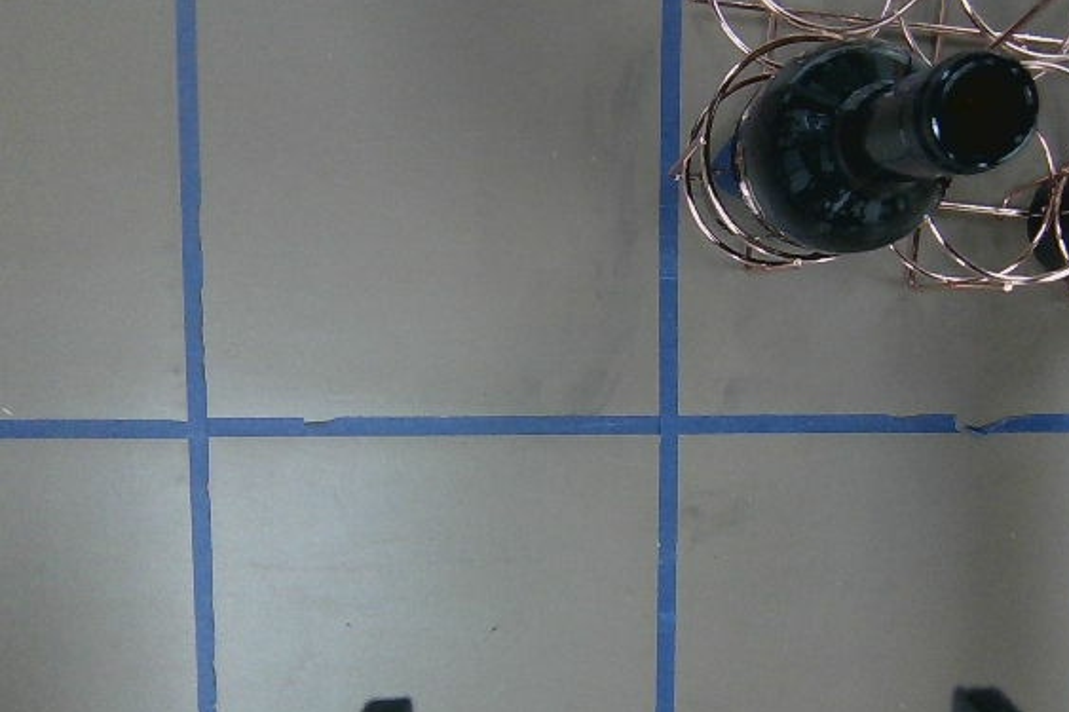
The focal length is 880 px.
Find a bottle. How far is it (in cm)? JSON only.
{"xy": [849, 145], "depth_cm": 26.4}
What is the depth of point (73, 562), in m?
0.457
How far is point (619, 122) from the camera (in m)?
0.448
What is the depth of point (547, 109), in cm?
44.6
